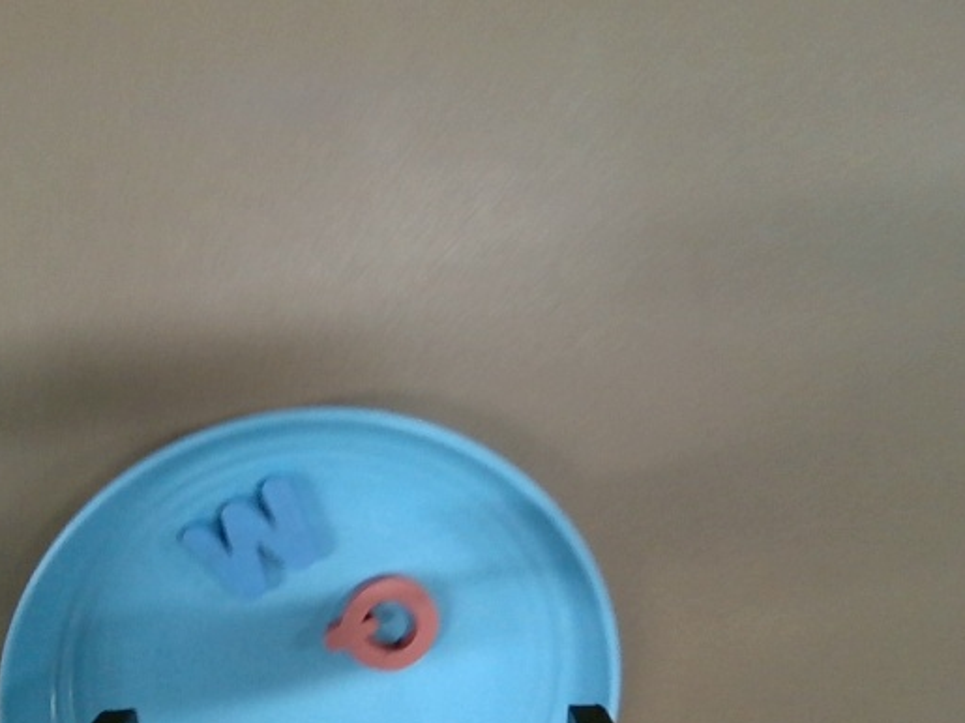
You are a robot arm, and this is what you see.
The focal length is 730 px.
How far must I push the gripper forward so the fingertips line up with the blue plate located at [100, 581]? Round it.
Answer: approx. 7cm
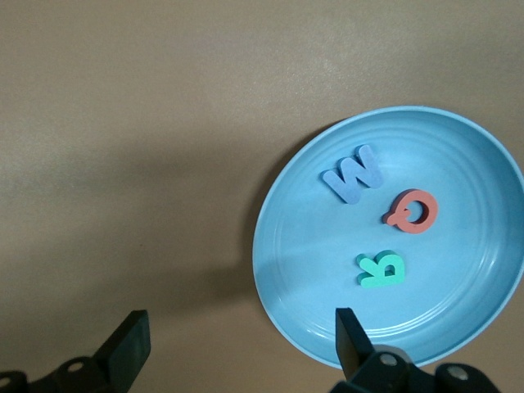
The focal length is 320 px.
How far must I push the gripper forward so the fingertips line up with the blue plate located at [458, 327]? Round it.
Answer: approx. 7cm
